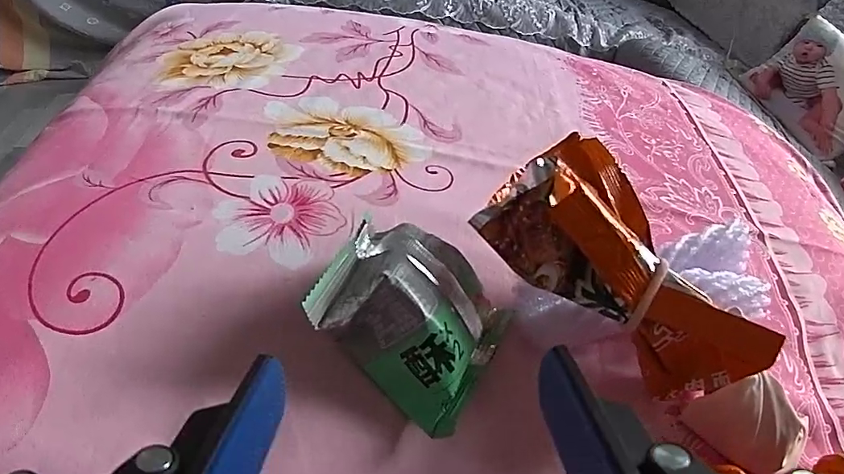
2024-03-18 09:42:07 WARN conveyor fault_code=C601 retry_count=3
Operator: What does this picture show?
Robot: A gripper's two blue-and-black fingers reach toward a green and silver packet on a pink floral cloth, with a crumpled orange packet beside it.
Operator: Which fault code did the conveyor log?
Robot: C601
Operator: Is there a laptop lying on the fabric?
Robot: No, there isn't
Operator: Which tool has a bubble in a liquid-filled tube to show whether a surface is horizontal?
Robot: A spirit level
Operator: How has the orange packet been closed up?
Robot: Cinched with a band
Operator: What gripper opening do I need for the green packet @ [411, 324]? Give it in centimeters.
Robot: 7.2 cm
